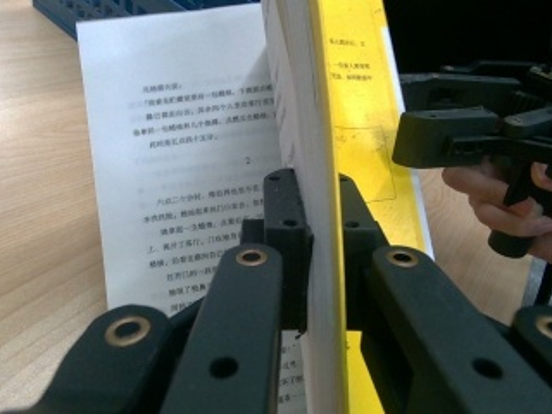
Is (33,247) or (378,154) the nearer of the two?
(378,154)

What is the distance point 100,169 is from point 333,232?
13.2cm

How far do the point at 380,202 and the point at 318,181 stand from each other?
0.09 meters

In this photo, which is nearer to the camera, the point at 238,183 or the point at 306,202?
the point at 306,202

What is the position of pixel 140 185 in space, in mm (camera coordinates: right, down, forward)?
(-62, -10, 171)

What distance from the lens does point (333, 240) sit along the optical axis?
0.08m

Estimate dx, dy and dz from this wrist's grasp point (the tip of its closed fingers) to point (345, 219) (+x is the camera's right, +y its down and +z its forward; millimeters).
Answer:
(5, -5, -27)

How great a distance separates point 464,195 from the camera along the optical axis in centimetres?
37.8

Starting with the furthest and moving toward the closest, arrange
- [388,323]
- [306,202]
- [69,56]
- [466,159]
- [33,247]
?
[69,56]
[33,247]
[466,159]
[306,202]
[388,323]

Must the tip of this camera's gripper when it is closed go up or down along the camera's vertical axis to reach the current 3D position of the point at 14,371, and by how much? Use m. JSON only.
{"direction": "down", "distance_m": 0.064}

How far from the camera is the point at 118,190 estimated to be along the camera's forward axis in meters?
0.17

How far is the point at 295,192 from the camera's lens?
104 millimetres

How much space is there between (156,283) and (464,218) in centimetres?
29.5

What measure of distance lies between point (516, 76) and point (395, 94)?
0.295 feet

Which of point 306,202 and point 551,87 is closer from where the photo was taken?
point 306,202

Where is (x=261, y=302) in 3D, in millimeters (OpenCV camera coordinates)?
(-2, 16, 64)

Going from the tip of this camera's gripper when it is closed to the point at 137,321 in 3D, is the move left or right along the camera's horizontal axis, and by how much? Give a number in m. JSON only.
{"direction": "left", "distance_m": 0.034}

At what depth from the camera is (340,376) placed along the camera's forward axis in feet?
0.27

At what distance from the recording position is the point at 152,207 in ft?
0.56

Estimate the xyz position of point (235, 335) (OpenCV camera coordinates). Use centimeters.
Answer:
(-0.6, 1.9, 5.7)

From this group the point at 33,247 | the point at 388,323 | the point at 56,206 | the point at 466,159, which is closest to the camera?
the point at 388,323

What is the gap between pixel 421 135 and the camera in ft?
0.51

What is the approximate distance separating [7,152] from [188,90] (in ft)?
0.50

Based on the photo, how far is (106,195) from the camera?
0.559 ft

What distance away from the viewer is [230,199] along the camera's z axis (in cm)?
17.2

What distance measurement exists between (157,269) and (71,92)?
0.722 feet

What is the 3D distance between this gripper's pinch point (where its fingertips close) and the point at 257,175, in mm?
67
